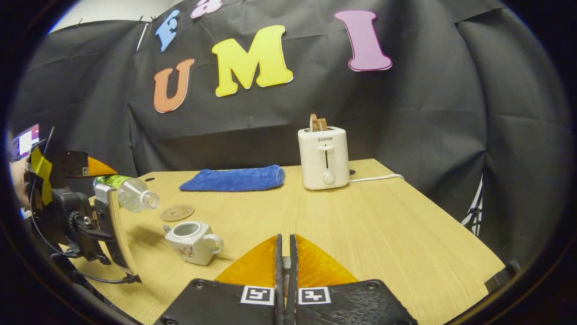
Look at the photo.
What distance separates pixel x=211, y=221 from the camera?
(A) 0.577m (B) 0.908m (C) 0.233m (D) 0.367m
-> (D) 0.367m
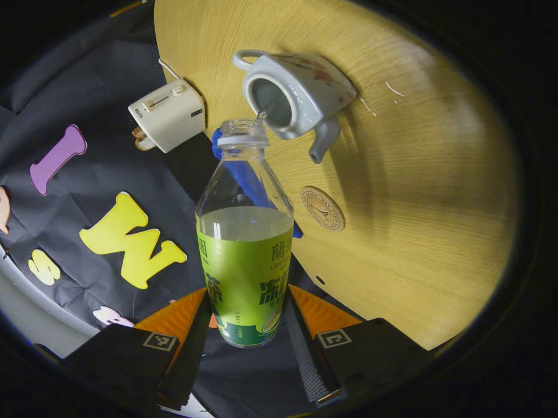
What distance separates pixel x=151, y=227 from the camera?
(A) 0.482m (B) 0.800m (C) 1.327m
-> (A) 0.482m
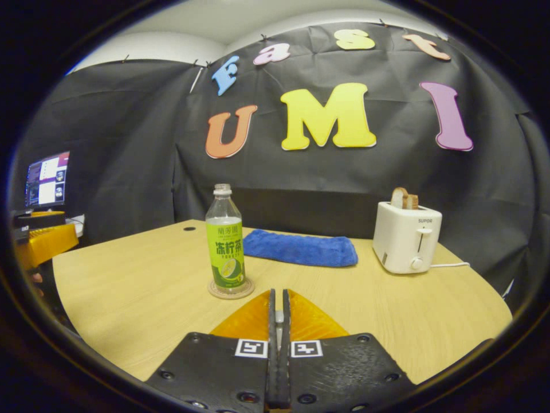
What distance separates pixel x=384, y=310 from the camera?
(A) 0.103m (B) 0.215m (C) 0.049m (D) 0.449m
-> (B) 0.215m
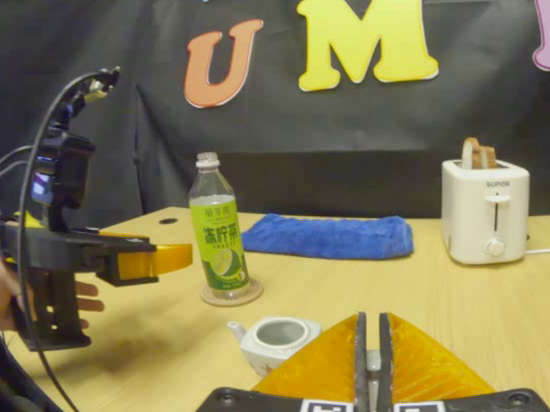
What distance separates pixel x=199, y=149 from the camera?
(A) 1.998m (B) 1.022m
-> (B) 1.022m
